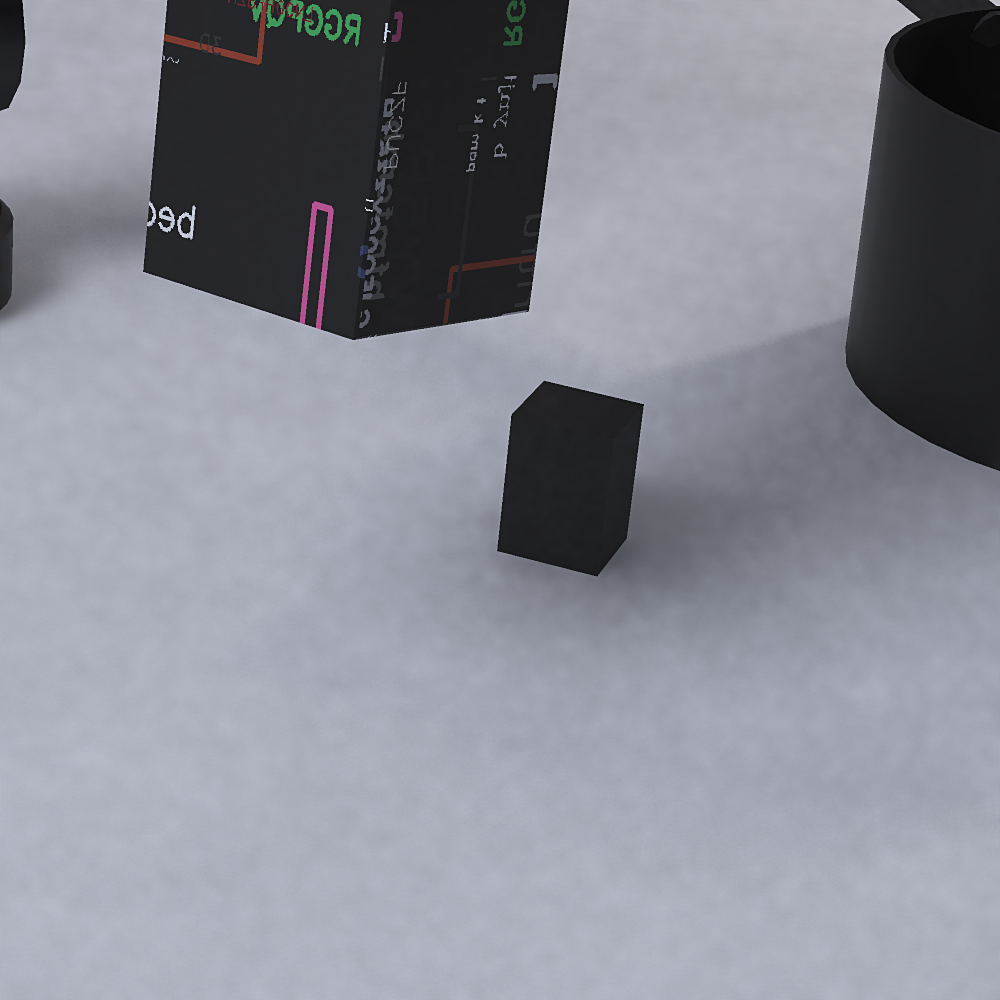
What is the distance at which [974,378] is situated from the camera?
0.956 meters

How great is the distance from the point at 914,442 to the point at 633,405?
5.93 inches

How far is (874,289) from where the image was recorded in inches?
39.21

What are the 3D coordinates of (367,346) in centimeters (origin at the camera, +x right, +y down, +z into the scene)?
(-4.7, -5.5, 100.7)

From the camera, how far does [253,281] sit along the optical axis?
2.222ft

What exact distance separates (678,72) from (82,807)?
0.702 metres

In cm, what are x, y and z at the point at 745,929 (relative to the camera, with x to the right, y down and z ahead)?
(6.1, 10.7, 70.1)

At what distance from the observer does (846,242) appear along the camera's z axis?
3.771 ft

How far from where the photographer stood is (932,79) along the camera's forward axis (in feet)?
3.451

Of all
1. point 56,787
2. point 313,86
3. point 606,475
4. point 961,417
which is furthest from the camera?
point 961,417

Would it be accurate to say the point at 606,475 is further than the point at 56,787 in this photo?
Yes

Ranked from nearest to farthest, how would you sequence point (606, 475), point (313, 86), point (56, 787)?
1. point (313, 86)
2. point (56, 787)
3. point (606, 475)

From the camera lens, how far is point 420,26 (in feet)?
2.120

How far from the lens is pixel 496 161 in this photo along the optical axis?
0.682m

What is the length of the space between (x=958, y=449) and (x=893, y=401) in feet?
0.109

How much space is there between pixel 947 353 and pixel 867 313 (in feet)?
0.164

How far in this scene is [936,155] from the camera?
945 millimetres

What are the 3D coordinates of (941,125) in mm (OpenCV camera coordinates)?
(148, -125, 940)

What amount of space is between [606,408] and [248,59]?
23.0cm

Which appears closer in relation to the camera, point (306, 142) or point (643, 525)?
point (306, 142)

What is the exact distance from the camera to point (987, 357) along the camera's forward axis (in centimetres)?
95.0

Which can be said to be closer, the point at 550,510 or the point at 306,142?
the point at 306,142
